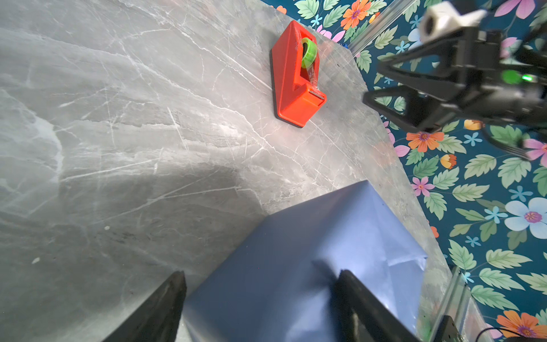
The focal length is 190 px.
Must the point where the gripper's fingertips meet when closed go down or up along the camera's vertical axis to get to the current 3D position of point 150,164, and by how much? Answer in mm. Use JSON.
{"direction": "up", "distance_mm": 59}

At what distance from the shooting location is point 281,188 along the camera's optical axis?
0.274 meters

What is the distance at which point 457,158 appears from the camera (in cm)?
53.5

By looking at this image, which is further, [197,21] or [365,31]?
[365,31]

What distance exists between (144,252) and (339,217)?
16.0 centimetres

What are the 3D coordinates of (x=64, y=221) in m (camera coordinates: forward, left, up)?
(0.143, 0.148, -0.034)

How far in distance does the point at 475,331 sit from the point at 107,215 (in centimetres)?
79.9

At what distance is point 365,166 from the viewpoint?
446mm

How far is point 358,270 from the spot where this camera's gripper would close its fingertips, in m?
0.051

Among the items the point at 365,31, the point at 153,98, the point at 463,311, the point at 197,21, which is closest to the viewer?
the point at 153,98

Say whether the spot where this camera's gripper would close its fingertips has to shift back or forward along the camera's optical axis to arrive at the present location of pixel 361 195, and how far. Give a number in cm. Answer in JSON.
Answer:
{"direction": "forward", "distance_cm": 4.2}

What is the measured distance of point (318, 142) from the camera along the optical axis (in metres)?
0.366

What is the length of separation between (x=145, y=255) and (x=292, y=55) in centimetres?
32.2

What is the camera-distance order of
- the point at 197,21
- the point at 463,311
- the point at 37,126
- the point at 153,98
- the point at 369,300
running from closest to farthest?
the point at 369,300 → the point at 37,126 → the point at 153,98 → the point at 197,21 → the point at 463,311

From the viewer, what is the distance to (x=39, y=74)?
164mm

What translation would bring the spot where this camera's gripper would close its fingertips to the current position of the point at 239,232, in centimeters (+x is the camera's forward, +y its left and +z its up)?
(12.3, 2.6, -1.2)

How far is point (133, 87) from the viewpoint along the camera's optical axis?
205 millimetres

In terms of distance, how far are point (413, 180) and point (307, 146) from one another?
0.496 meters

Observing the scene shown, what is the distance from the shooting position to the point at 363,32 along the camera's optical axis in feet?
2.151

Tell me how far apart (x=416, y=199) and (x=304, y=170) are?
1.505 feet

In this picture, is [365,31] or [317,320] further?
[365,31]

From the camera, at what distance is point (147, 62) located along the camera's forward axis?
22.4 cm

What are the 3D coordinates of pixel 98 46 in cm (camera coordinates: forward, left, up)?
(19.8, 17.1, 12.4)

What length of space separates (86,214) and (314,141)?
12.95 inches

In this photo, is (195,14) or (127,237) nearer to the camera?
(127,237)

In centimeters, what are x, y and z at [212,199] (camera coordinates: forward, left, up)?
(21.3, 5.5, -2.7)

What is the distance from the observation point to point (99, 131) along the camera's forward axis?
6.86 inches
